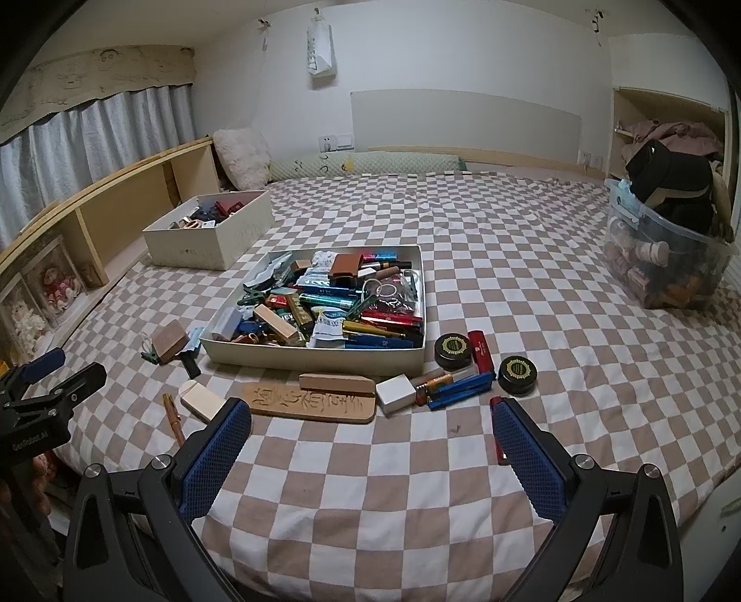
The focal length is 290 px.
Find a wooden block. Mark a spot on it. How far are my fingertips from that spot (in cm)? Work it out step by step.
Where the fingertips would meet: at (375, 397), depth: about 12.9 cm
Wooden block: at (346, 383), depth: about 31.6 cm
Forward = object depth - fingertip depth = 31.6 - 12.9 = 18.7 cm
Right of the fingertips: about -3.2 cm
Down from the fingertips: about 3.7 cm
Total distance = sqrt(forward^2 + right^2 + down^2) = sqrt(18.7^2 + (-3.2)^2 + 3.7^2) = 19.3 cm
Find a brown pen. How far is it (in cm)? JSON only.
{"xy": [171, 410], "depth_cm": 28.9}
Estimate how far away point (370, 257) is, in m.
0.519
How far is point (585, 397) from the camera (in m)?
0.270
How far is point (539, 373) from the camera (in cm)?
31.4
